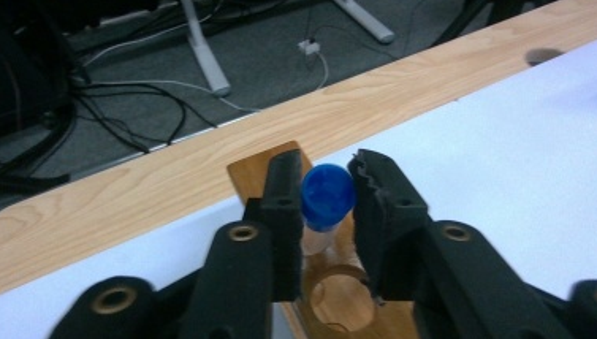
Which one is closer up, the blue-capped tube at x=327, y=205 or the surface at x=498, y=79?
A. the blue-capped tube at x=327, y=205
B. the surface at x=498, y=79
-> A.
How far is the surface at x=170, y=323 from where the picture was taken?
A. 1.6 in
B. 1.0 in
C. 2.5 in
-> C.
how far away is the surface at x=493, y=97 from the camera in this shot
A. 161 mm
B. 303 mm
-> B.
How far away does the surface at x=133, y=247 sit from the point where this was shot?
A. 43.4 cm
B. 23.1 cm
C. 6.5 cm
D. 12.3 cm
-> B.
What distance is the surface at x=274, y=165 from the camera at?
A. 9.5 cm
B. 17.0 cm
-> A.
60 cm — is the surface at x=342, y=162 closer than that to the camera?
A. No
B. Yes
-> B.
